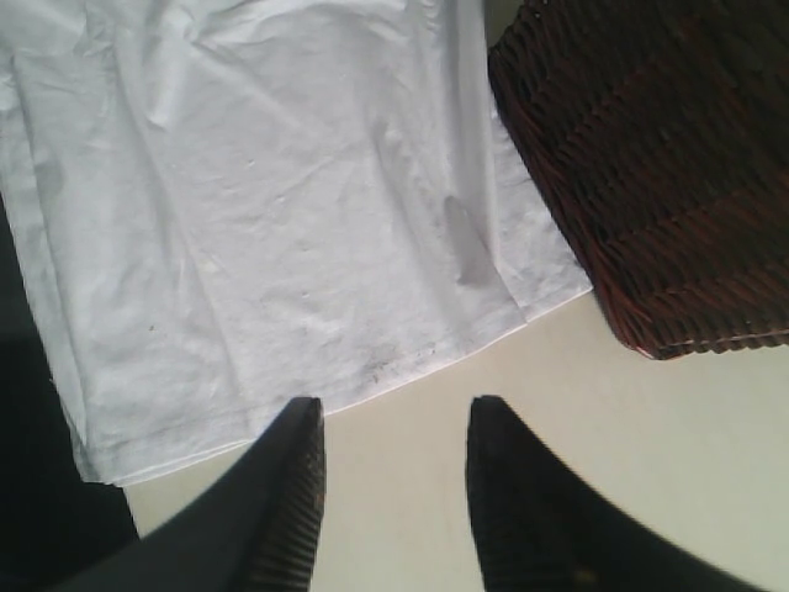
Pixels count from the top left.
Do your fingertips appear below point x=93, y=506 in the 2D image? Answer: no
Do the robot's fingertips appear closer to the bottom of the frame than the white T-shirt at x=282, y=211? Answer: yes
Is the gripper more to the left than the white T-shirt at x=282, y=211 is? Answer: no
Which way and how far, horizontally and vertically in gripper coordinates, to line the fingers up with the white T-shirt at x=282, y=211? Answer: left: 77 millimeters, then down: 39 millimeters
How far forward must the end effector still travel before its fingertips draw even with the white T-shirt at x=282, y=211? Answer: 327 millimeters
